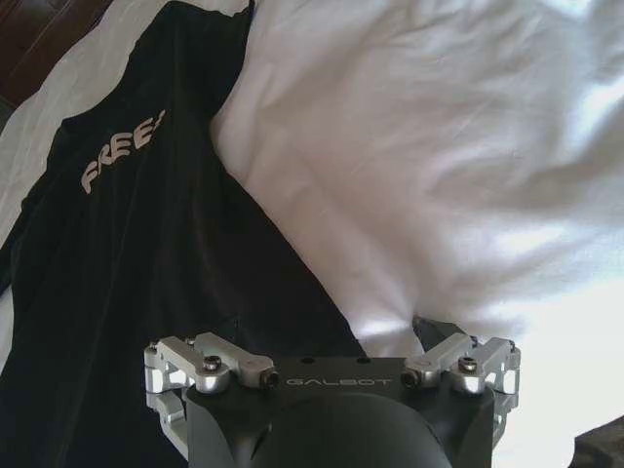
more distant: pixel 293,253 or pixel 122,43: Pixel 122,43
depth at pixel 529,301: 6.8 inches
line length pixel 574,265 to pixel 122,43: 39.9 inches
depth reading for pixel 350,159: 10.1 inches
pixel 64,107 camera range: 36.7 inches
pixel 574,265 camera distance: 6.6 inches
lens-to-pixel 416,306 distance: 7.7 inches
